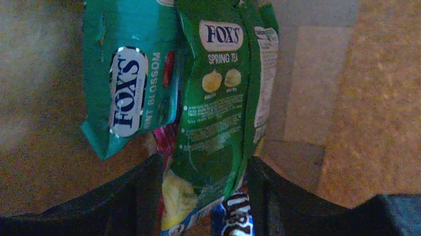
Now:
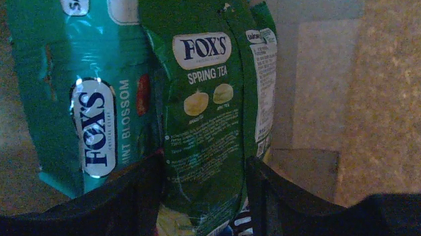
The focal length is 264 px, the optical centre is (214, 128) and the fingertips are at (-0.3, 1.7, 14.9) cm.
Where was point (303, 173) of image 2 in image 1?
[291, 164]
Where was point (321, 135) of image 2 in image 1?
[310, 129]
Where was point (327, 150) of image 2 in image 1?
[314, 144]
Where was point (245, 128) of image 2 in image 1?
[247, 113]
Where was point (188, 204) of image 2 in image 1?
[194, 173]
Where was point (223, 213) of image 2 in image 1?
[220, 188]
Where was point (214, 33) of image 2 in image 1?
[231, 24]
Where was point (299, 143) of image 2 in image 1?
[290, 136]
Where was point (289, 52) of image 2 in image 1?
[288, 51]
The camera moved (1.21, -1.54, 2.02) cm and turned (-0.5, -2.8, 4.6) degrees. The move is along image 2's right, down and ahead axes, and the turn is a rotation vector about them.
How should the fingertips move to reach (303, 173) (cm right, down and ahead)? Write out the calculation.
Match in image 1: (291, 164)
Lens distortion: small
With the camera's turn undone = (291, 164) rotated by (0.5, 2.8, -4.6) degrees = (308, 155)
Shift in y = 155 - 173 = -18 px
Pixels from centre = 155 - 128 = 27 px
Depth = (focal length * move down - pixels from centre * move ahead) / shift = (264 * (-1.54) - 27 * 2.02) / (-18) = (-406.56 - 54.54) / (-18) = -461.1 / (-18) = 25.6 cm
Right of the camera = (x - centre x) * depth / focal length = (303 - 214) * 25.6 / 264 = 8.6 cm
Down from the camera = (y - centre y) * depth / focal length = (173 - 128) * 25.6 / 264 = 4.4 cm
From the fingertips = (right, down, depth) - fingertips = (8.6, 4.4, 25.6) - (-0.3, 1.7, 14.9) = (8.9, 2.7, 10.7) cm
Would the fingertips close on that exact spot? no
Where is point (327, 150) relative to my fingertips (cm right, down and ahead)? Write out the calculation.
Match in image 1: (314, 144)
Lens distortion: small
With the camera's turn undone = (314, 144) rotated by (0.5, 2.8, -4.6) degrees = (330, 133)
Shift in y = 133 - 150 = -17 px
Pixels from centre = 133 - 128 = 5 px
Depth = (focal length * move down - pixels from centre * move ahead) / shift = (264 * (-1.54) - 5 * 2.02) / (-17) = (-406.56 - 10.1) / (-17) = -416.66 / (-17) = 24.5 cm
Right of the camera = (x - centre x) * depth / focal length = (327 - 214) * 24.5 / 264 = 10.5 cm
Down from the camera = (y - centre y) * depth / focal length = (150 - 128) * 24.5 / 264 = 2.0 cm
From the fingertips = (right, down, depth) - fingertips = (10.5, 2.0, 24.5) - (-0.3, 1.7, 14.9) = (10.8, 0.3, 9.6) cm
Would the fingertips close on that exact spot? no
